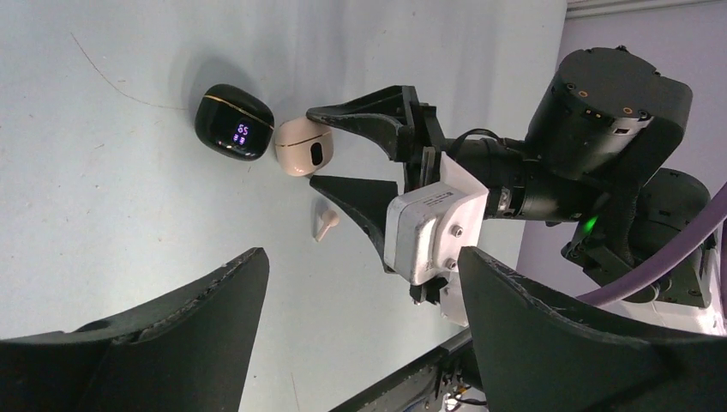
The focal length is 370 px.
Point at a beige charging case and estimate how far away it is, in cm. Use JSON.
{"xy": [303, 139], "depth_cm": 29.2}
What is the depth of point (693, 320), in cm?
24.9
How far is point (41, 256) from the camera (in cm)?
19.6
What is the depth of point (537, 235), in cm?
91.6
